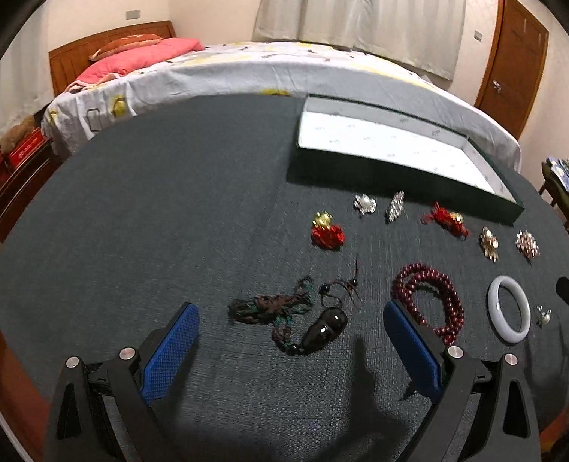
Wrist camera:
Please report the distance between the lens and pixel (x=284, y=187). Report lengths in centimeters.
About 21.5 cm.
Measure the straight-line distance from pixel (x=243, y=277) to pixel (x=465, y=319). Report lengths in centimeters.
About 17.4 cm.
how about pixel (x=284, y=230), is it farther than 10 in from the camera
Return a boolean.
False
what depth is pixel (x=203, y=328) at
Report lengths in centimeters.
About 12.4 cm.
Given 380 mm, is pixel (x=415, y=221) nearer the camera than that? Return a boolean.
True
